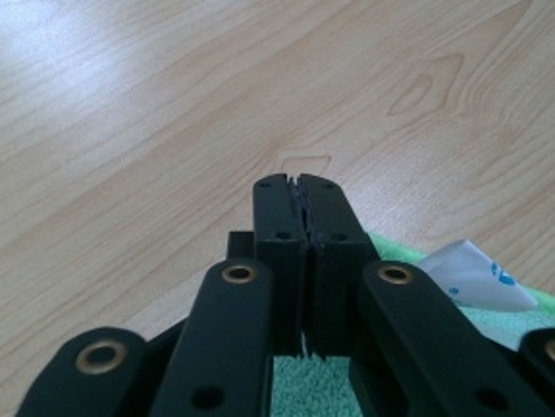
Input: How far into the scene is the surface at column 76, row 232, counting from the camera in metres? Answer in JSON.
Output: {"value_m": 0.154}
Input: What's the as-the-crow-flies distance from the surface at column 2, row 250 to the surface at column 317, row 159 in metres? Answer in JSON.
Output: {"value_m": 0.125}
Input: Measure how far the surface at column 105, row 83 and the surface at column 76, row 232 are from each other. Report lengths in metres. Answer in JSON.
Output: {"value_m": 0.079}
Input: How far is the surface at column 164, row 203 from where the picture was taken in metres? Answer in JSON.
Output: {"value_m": 0.162}
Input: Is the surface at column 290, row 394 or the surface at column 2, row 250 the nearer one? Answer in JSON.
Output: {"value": "surface at column 290, row 394"}
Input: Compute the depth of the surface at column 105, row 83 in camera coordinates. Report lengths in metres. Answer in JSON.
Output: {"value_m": 0.194}
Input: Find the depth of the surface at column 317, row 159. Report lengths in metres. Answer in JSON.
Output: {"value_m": 0.176}
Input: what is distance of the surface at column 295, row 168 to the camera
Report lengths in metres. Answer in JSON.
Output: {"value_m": 0.173}
